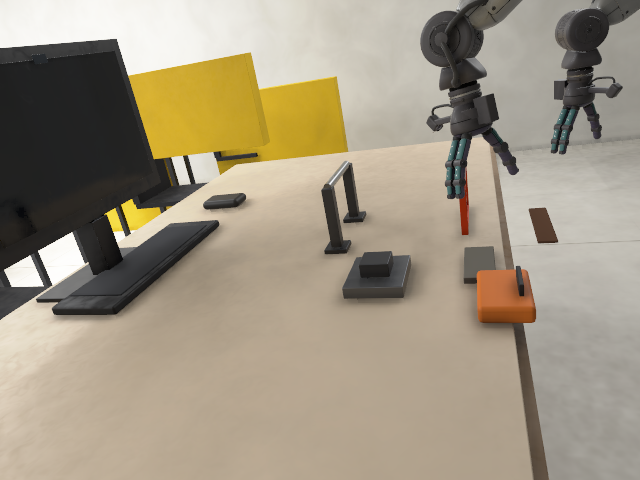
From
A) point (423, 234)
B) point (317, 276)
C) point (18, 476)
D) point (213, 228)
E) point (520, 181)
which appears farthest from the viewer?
point (520, 181)

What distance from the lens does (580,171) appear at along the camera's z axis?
11.813ft

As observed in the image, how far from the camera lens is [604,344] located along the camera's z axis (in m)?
1.83

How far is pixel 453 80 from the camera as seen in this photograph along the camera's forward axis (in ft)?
1.85

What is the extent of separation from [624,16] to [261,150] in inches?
131.11

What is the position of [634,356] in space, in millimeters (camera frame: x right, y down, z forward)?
(1116, 413, 1740)

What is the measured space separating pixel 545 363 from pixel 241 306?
128.4cm

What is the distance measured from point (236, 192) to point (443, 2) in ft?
10.23

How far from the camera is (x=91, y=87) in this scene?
1.26 m

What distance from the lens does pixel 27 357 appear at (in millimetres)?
985

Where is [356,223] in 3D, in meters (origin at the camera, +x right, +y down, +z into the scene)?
(0.101, -0.045, 1.351)

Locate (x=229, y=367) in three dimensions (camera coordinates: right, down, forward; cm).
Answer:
(-15.3, 21.6, 83.2)

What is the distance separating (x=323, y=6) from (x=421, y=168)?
10.399 feet

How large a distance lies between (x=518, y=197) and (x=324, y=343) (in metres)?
2.87

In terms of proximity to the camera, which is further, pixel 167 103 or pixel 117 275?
pixel 167 103

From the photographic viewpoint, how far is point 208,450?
664 millimetres

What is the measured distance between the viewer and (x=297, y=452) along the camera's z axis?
0.63 m

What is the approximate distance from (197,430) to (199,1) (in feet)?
15.51

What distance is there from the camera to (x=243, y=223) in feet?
4.99

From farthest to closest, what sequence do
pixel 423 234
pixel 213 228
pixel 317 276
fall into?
1. pixel 213 228
2. pixel 423 234
3. pixel 317 276

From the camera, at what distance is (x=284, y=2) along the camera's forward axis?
173.07 inches

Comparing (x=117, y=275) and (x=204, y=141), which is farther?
(x=204, y=141)
